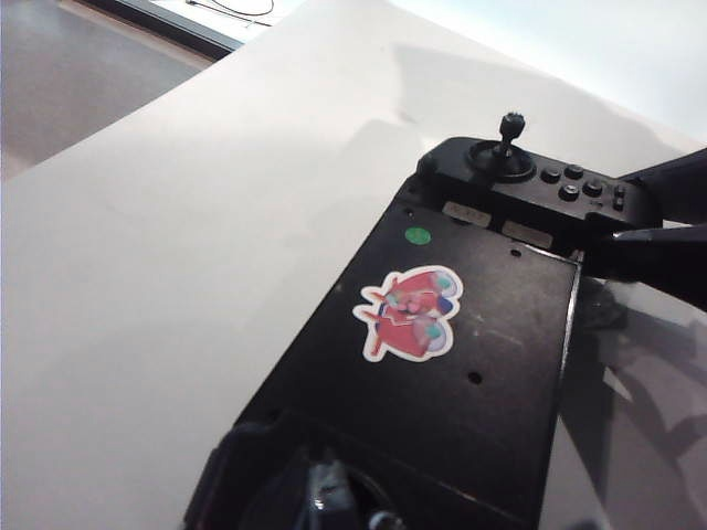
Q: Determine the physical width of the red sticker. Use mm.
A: 34 mm
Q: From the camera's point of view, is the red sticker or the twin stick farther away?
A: the twin stick
